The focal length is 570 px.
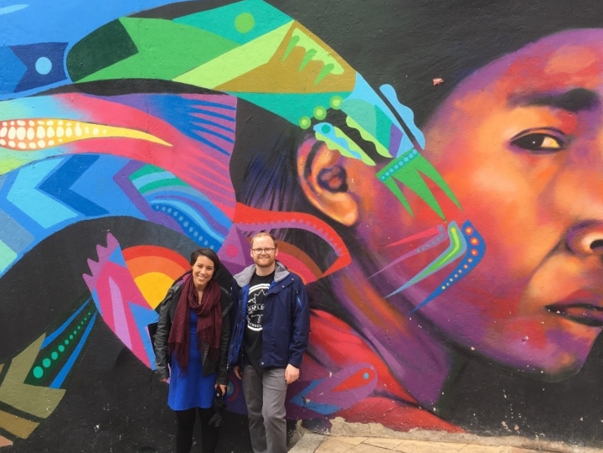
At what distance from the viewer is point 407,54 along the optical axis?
447 cm

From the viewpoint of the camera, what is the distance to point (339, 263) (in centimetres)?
454

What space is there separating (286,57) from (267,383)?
8.25 ft

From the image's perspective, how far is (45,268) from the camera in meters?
4.77

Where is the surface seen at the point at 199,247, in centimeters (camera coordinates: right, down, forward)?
(-83, 17, 462)

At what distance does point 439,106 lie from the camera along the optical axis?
174 inches

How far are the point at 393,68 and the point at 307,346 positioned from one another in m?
2.23

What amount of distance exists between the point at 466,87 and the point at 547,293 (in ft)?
5.38

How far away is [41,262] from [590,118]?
4457 mm

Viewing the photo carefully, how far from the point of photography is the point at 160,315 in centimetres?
415

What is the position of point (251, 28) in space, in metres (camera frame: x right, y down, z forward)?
(-0.40, -1.58, 4.59)

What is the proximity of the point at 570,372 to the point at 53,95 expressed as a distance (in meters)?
4.63

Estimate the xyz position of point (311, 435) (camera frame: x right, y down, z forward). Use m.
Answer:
(0.08, 1.61, 4.42)

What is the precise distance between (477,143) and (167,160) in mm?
2435

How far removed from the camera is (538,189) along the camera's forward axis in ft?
14.2

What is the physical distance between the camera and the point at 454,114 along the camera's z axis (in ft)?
14.5

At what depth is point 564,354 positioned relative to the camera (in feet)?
14.2

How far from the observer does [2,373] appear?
4820mm
